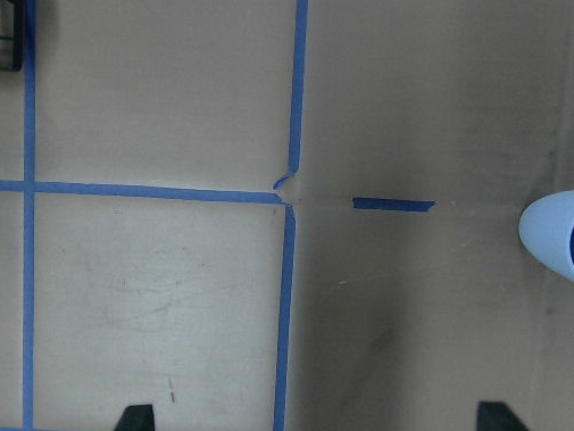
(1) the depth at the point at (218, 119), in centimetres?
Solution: Roughly 47.1 centimetres
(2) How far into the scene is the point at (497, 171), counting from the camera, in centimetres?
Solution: Roughly 47.6 centimetres
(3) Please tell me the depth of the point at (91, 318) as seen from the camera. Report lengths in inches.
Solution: Roughly 19.3 inches
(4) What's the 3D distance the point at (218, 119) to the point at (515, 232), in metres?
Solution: Roughly 0.288 metres
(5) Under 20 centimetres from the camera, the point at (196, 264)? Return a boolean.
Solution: False
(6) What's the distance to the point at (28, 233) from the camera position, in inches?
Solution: Roughly 18.9 inches
